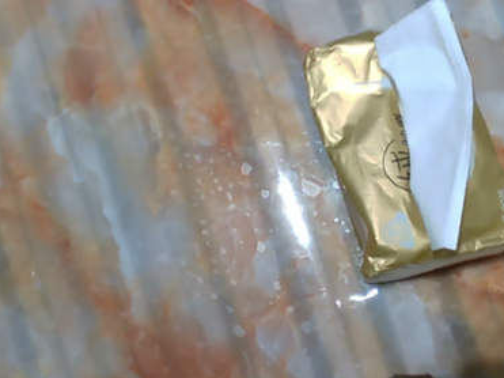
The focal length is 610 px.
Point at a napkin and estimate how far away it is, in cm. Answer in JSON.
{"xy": [420, 53], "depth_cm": 32.2}
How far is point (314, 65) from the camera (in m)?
0.342
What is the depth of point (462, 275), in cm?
38.2
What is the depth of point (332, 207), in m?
0.392
